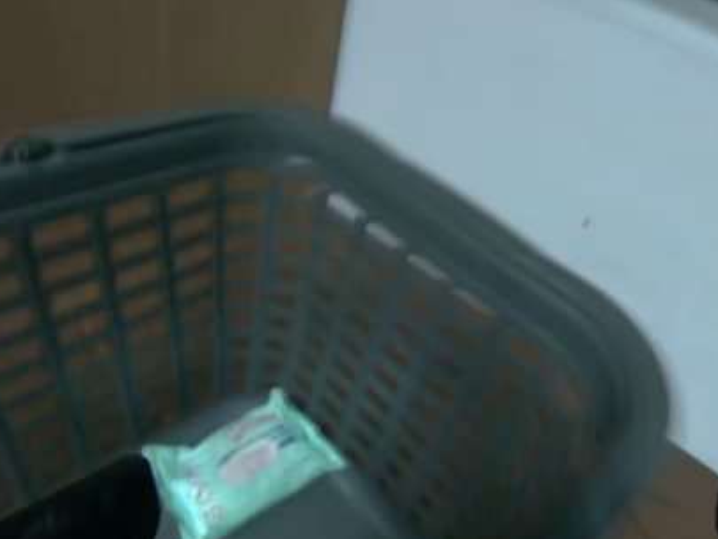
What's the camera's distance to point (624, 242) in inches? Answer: I'd estimate 21 in.
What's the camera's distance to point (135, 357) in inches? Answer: I'd estimate 15 in.
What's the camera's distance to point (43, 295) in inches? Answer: I'd estimate 13 in.
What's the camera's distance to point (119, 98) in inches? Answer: I'd estimate 23 in.
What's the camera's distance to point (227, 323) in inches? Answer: I'd estimate 17 in.
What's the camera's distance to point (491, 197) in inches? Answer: I'd estimate 25 in.
